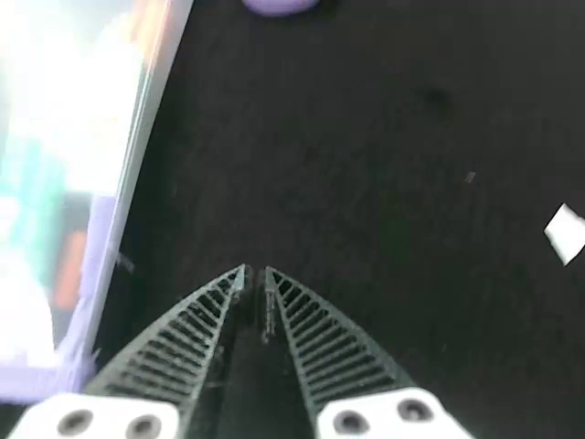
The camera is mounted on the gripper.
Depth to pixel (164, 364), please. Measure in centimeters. Looks like 9.2 cm.
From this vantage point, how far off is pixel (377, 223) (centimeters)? Around 19.1 cm.
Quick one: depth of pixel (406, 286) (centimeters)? Depth: 18.4 cm.
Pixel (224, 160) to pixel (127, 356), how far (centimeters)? Straight line: 10.5 cm.
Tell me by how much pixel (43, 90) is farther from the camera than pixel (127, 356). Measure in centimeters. Roughly 7.6 cm.
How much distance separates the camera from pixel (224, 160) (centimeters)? It's about 18.3 cm away.
